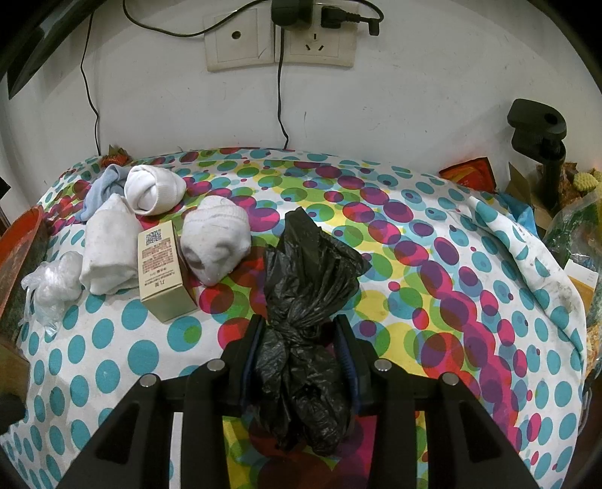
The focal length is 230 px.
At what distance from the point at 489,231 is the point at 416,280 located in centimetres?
12.3

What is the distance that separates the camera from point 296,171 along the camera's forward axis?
0.239 metres

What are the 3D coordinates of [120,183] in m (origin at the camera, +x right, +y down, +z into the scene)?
(-0.195, -0.084, 0.192)

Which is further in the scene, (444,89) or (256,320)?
(444,89)

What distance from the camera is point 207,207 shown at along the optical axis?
0.494 feet

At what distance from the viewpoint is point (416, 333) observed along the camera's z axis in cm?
12.3

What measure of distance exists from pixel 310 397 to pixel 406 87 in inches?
11.28

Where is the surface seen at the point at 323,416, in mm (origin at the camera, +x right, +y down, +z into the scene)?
(10, 56, 69)

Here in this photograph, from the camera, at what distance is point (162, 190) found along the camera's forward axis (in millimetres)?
176

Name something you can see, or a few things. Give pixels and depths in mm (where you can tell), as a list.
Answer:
- beige carton (160, 267): 120 mm
- crumpled clear bag (55, 286)
- black clamp stand (537, 143)
- knotted black plastic bag (304, 271): 106 mm

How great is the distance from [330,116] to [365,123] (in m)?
0.042

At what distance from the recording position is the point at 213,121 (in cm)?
25.3

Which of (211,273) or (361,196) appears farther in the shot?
(361,196)

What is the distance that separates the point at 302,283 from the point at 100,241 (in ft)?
0.450

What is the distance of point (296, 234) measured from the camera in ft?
0.403

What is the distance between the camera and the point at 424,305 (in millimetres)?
135

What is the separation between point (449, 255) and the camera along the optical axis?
16.3 cm

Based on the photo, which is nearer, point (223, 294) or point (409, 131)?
point (223, 294)
